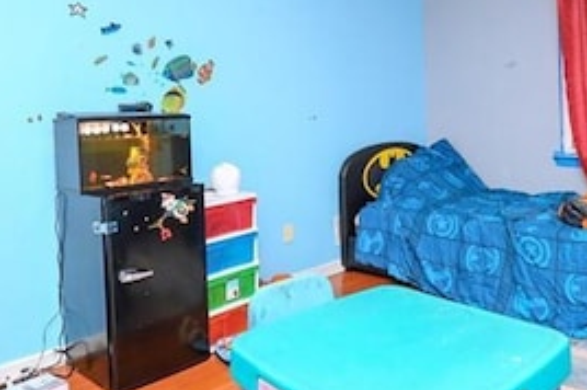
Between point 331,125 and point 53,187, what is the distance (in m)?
1.86

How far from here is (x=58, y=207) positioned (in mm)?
2784

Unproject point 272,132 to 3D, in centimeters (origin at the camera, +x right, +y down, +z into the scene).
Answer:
(-11, -42, 356)

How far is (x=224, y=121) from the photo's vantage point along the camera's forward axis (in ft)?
10.9

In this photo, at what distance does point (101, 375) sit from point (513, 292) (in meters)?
2.10

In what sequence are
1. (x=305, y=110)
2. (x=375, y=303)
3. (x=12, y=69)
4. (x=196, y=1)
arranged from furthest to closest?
(x=305, y=110) > (x=196, y=1) > (x=12, y=69) > (x=375, y=303)

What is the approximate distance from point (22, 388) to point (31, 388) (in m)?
0.04

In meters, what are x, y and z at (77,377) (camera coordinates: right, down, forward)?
(-0.97, 0.81, 2.76)

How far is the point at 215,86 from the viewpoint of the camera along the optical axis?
3.25 m

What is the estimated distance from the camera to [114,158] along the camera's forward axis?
2705 millimetres

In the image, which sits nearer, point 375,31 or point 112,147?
point 112,147

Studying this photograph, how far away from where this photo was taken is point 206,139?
3.26 m

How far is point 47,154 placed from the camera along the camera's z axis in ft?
9.00

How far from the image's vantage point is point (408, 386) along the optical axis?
1.22 metres

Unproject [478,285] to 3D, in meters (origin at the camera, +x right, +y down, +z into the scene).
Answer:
(1.08, 0.51, 3.19)

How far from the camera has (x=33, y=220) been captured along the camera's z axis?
2747mm

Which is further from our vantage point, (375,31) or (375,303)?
(375,31)

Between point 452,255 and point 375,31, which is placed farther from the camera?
point 375,31

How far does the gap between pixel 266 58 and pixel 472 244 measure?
1.70 m

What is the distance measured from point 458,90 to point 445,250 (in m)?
1.60

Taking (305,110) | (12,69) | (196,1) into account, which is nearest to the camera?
(12,69)

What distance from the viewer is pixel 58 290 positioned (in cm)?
286

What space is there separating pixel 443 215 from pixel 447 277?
1.20 feet
